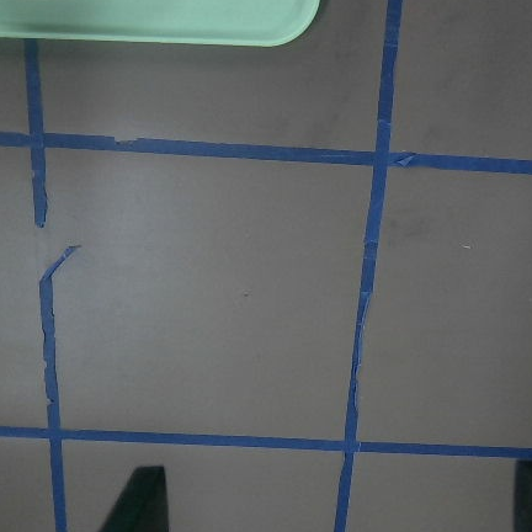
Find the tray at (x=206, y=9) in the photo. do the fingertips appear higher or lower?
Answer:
lower
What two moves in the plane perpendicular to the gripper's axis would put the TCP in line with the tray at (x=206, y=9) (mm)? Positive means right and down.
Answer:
[-72, -206]
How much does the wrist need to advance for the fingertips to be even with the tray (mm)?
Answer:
237
